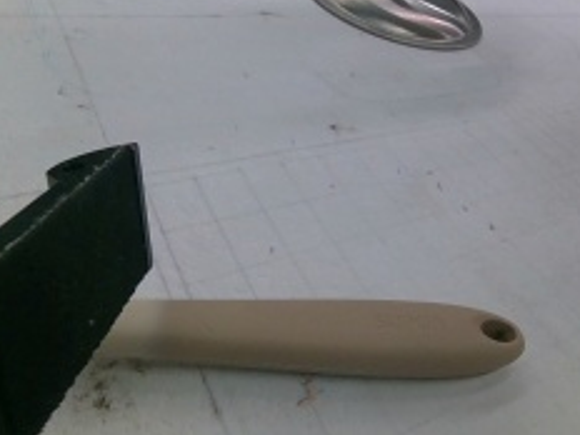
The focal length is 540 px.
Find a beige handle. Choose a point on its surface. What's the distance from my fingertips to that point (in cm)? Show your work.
Where the fingertips would meet: pixel (394, 175), depth ≈ 11.4 cm
Beige handle: pixel (371, 338), depth ≈ 16.5 cm
Ahead = object depth − fingertip depth = 16.5 − 11.4 = 5.1 cm
Right of the fingertips ≈ -0.2 cm
Down from the fingertips ≈ 5.3 cm
Straight-line distance = √(ahead² + right² + down²) = √(5.1² + (-0.2)² + 5.3²) = 7.4 cm
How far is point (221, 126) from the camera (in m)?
0.250
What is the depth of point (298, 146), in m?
0.254
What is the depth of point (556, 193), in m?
0.284
